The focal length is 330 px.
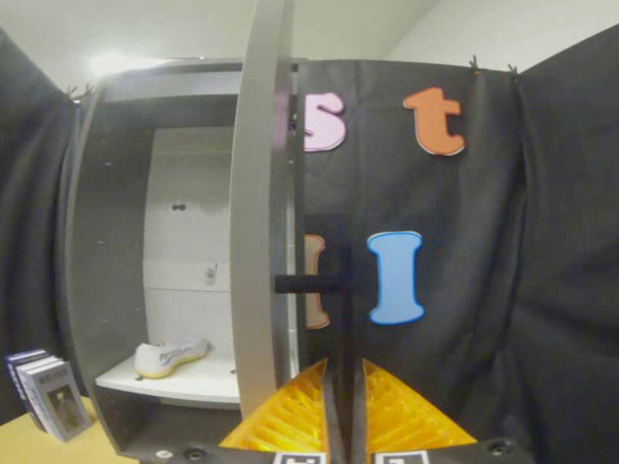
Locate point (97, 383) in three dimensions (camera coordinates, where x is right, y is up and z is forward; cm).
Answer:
(-36.6, -28.7, 42.0)

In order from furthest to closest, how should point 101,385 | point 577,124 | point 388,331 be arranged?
point 388,331, point 577,124, point 101,385

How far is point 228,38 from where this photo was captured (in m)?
1.945

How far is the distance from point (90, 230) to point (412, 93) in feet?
3.281

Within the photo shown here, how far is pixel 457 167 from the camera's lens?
93.5cm

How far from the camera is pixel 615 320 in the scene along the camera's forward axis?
0.501 meters

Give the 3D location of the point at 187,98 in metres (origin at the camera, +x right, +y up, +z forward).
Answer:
(-0.216, 0.261, 0.508)

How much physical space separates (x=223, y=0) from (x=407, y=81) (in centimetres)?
142.3

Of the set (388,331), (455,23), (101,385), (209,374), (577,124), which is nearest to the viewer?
(101,385)

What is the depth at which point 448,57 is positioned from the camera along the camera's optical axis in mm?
1359

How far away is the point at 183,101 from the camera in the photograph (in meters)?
0.525

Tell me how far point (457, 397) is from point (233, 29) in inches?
102.96

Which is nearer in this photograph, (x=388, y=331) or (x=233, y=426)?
(x=233, y=426)

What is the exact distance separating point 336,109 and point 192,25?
1.633 metres

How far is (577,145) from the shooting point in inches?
25.42

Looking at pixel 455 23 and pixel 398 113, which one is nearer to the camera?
pixel 398 113

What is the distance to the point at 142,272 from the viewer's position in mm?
707

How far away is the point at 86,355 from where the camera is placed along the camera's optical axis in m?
0.416

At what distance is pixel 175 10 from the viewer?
1507mm

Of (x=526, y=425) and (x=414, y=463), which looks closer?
(x=414, y=463)

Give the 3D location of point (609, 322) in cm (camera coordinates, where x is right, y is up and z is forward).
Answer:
(69.7, -25.3, 51.9)

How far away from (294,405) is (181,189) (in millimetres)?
733

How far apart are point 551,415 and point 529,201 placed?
756 millimetres
